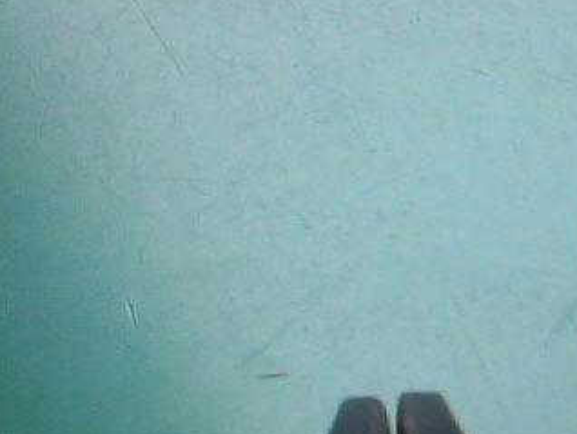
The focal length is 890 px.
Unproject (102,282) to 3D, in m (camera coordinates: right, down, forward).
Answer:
(-0.061, 0.022, 0.304)

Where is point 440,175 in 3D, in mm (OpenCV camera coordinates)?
(55, -15, 321)

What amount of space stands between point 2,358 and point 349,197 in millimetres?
124

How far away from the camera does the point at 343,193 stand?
318 millimetres

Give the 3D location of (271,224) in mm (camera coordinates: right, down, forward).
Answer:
(-6, 3, 313)

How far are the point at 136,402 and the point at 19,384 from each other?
0.04m

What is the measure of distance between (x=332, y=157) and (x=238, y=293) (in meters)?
0.06

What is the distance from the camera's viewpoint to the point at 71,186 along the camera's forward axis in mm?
317

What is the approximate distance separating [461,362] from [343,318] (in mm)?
42

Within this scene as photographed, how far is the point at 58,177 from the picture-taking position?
12.51 inches

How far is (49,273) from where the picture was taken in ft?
1.00

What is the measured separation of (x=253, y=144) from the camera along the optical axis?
0.32 meters

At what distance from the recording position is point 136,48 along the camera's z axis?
33.7 cm

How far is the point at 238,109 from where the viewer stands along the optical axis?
0.33m

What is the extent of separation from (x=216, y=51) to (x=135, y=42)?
29 mm

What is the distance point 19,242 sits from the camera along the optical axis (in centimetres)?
30.9

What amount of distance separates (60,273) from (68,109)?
2.37 inches

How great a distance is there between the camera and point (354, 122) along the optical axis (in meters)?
0.33
